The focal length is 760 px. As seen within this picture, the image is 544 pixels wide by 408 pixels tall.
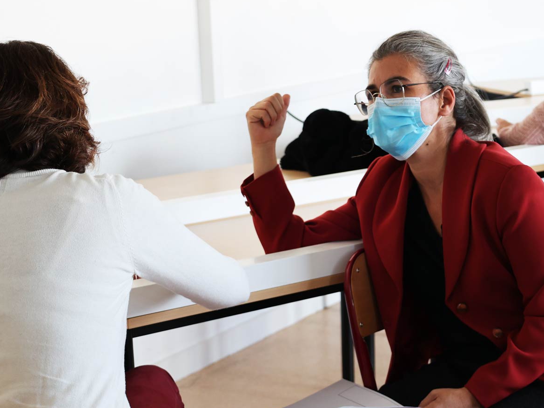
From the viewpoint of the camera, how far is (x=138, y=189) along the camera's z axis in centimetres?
110

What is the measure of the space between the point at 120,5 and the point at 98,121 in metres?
0.45

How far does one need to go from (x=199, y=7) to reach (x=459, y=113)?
2.00 meters

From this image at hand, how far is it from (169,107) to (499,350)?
214 centimetres

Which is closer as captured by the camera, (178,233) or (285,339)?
(178,233)

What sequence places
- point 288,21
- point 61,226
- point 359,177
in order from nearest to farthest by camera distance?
point 61,226 → point 359,177 → point 288,21

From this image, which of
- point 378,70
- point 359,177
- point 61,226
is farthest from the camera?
point 359,177

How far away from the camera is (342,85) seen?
12.8 ft

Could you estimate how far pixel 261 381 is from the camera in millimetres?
2705

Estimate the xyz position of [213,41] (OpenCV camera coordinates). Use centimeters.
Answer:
(-24, -69, 325)

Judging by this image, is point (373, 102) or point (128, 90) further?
point (128, 90)

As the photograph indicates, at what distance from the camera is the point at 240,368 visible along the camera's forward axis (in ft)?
9.33

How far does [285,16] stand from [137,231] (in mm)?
2684

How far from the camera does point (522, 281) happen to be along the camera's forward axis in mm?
1236

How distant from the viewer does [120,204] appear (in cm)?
106

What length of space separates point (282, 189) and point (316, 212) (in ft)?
1.74

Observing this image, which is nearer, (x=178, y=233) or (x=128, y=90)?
(x=178, y=233)

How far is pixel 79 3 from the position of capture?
2.80 m

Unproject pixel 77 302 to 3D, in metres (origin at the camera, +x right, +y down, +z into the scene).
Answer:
(-0.25, 0.13, 1.02)

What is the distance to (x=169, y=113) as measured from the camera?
314cm

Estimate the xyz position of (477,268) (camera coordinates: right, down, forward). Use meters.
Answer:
(0.35, 0.11, 1.30)

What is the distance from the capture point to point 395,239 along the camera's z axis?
55.1 inches

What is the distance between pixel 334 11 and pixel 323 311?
1521 millimetres
